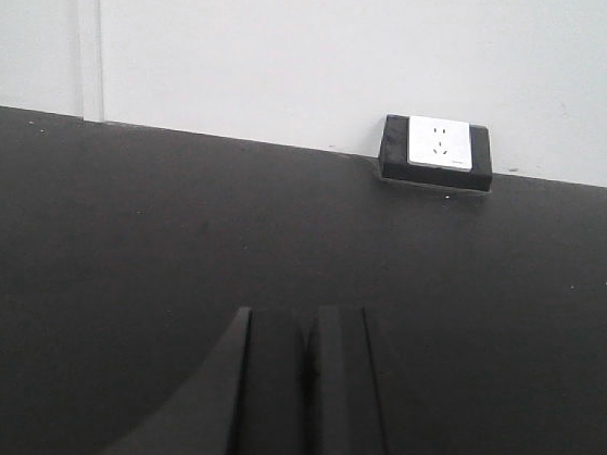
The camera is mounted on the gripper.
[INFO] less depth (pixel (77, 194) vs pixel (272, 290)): pixel (272, 290)
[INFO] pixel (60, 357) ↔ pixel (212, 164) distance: 0.384 m
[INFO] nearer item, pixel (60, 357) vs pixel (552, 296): pixel (60, 357)
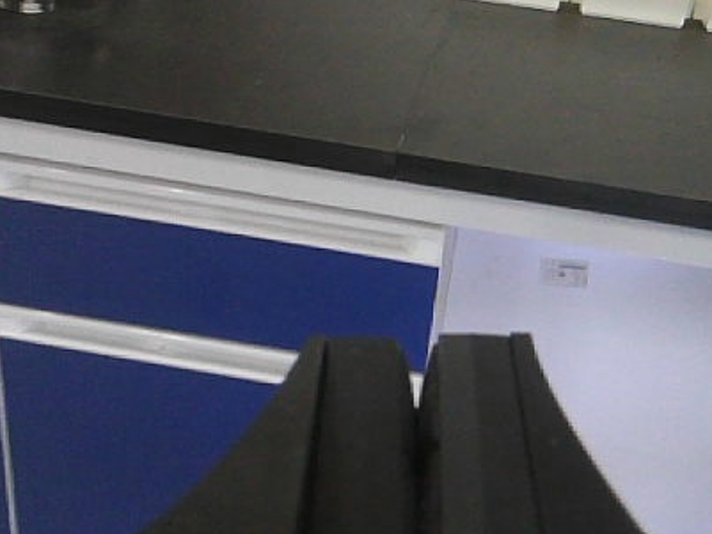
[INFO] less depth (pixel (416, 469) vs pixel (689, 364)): pixel (416, 469)
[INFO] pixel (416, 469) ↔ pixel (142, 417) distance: 0.805 m
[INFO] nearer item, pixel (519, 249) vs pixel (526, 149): pixel (526, 149)
